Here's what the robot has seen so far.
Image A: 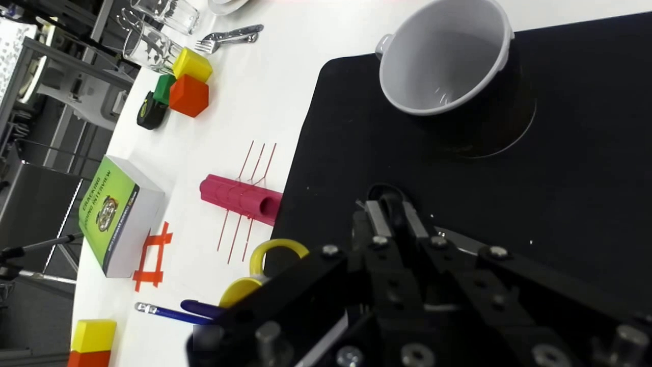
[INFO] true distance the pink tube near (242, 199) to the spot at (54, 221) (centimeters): 194.1
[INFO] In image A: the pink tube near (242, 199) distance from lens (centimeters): 47.6
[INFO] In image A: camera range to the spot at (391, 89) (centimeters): 27.1
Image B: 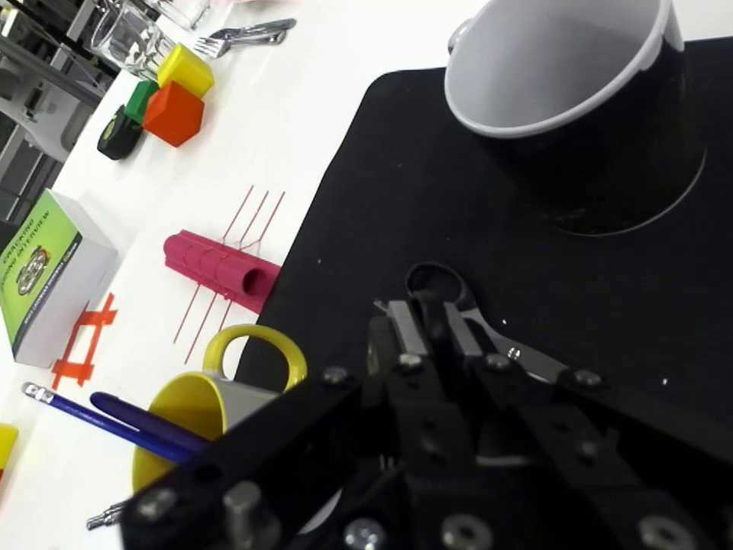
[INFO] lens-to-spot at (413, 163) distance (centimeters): 40.0
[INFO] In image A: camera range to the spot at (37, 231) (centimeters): 187.1
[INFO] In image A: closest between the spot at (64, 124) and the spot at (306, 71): spot at (306, 71)
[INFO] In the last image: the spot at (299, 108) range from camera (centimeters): 53.1
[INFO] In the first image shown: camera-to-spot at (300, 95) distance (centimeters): 50.0
